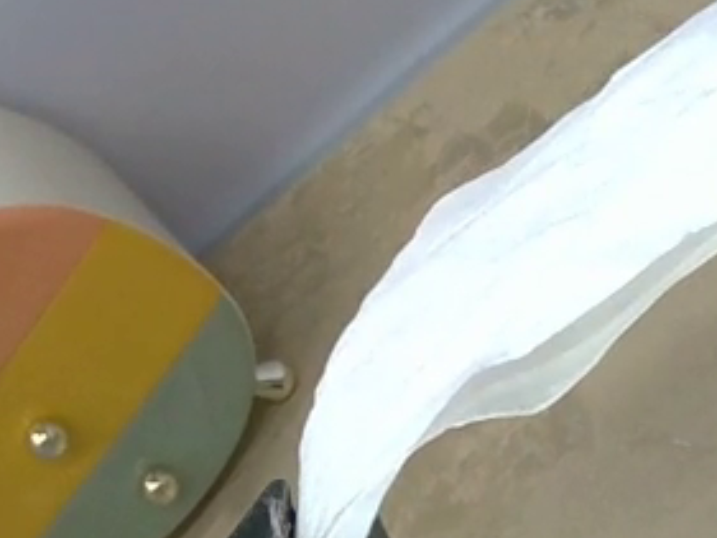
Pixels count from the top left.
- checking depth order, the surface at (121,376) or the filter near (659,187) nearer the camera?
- the filter near (659,187)
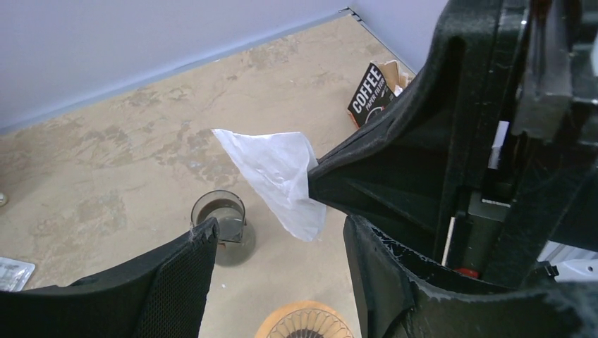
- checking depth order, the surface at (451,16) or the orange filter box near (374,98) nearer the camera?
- the surface at (451,16)
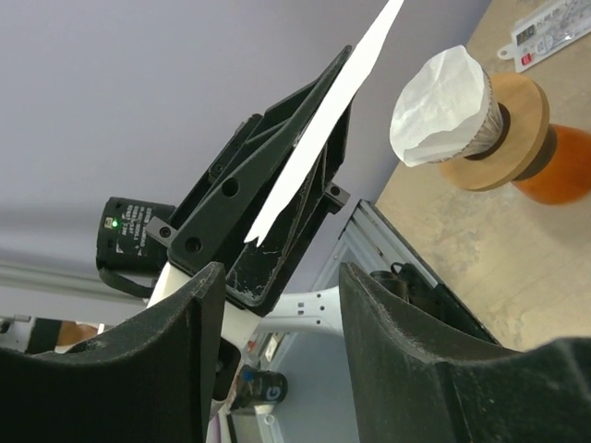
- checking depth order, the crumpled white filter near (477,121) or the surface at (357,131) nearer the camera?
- the crumpled white filter near (477,121)
